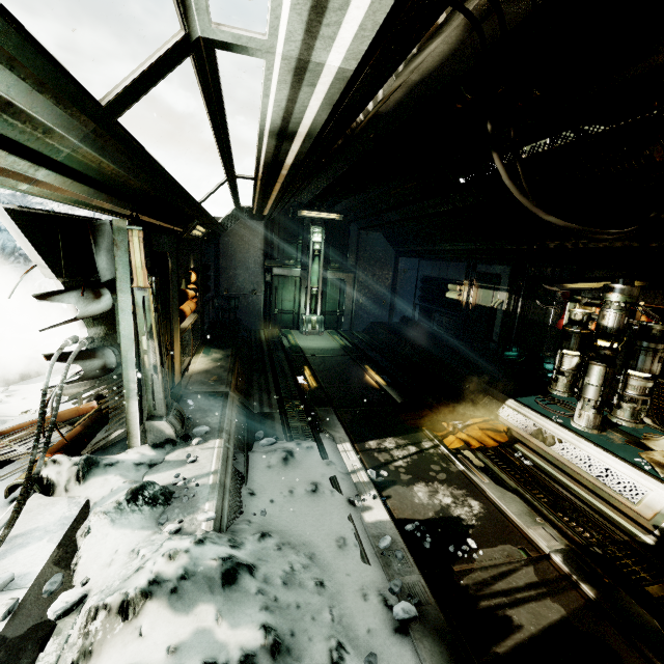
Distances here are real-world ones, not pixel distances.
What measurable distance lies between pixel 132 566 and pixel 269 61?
3559mm

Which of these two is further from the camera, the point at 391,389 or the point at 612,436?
the point at 391,389

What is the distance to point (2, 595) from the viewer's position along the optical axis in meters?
2.33

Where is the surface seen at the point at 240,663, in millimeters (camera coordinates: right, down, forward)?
(-557, 2012, 2016)

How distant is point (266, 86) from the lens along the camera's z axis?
91.8 inches

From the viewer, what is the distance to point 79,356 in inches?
144

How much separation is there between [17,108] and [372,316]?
42.7 ft

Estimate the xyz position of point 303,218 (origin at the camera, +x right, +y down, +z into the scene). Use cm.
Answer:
(-107, -427, 1247)

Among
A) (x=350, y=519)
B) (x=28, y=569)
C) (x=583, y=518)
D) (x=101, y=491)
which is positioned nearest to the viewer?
(x=28, y=569)

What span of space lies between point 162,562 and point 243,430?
290cm

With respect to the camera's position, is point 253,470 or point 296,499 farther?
point 253,470

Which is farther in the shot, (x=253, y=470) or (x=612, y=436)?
(x=612, y=436)

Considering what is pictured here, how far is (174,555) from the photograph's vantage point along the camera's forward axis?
242cm

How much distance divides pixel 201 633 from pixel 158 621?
28 centimetres

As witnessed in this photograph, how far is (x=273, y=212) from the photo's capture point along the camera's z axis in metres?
9.61

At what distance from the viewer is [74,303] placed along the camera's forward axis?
347cm

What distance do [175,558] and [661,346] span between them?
20.5 feet

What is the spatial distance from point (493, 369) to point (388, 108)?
670 cm

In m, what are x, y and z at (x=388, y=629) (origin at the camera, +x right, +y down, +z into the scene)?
(0.45, 2.36, 2.64)

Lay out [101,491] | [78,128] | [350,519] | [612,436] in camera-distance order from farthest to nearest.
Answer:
[612,436]
[350,519]
[101,491]
[78,128]

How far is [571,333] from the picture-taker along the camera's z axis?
5.68 metres

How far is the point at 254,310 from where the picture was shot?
503 inches

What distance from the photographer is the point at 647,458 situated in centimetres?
464
